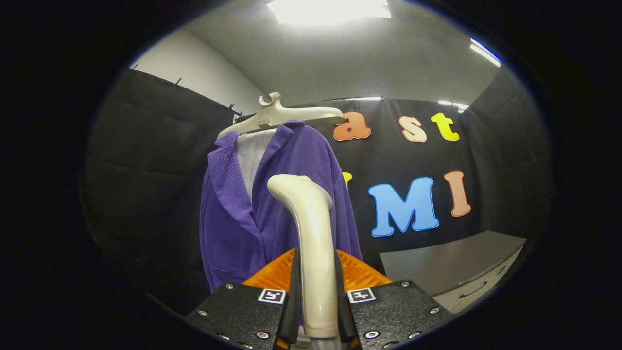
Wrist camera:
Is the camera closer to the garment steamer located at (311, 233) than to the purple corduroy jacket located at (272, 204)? yes
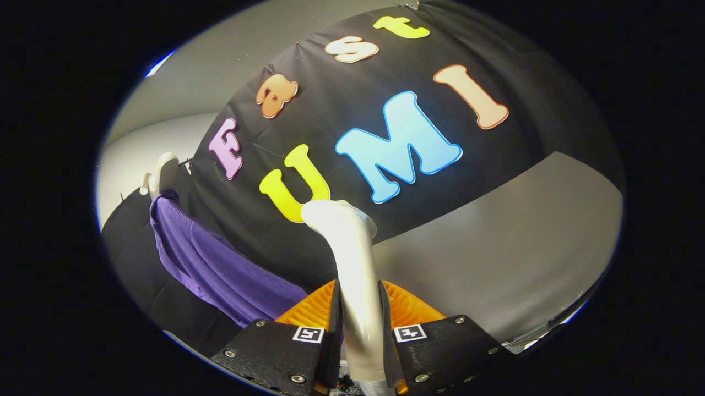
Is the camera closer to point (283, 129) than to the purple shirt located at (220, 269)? no
